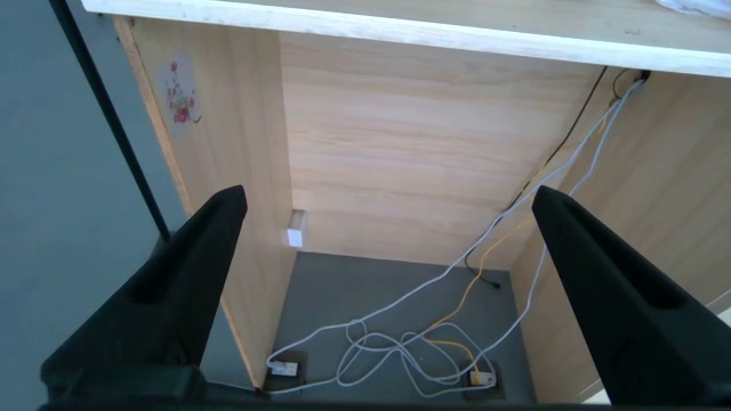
**Question:** which is deeper the spot at pixel (706, 335) or the spot at pixel (353, 74)
**Answer:** As for the spot at pixel (706, 335) and the spot at pixel (353, 74), the farther away is the spot at pixel (353, 74).

**Question:** Find out if the spot at pixel (323, 185) is farther than 3000 millimetres from the camera
**Answer:** no

**Question:** Compute the norm of the vector from the spot at pixel (454, 230) to the spot at pixel (706, 335).
**Answer:** The distance from the spot at pixel (454, 230) to the spot at pixel (706, 335) is 1147 millimetres.

**Question:** How far is the spot at pixel (110, 25) from where the picture was taken?
**Answer:** The depth of the spot at pixel (110, 25) is 305 millimetres.

**Question:** Tell me the distance between the camera and the spot at pixel (454, 230).
**Answer:** The picture puts the spot at pixel (454, 230) at a depth of 1205 millimetres.

**Question:** Give me the depth of the spot at pixel (530, 117).
**Answer:** The range from the camera to the spot at pixel (530, 117) is 906 millimetres.

**Question:** From this vantage point, how far off is the spot at pixel (539, 380)?
**Answer:** In this image, the depth of the spot at pixel (539, 380) is roughly 1074 millimetres.

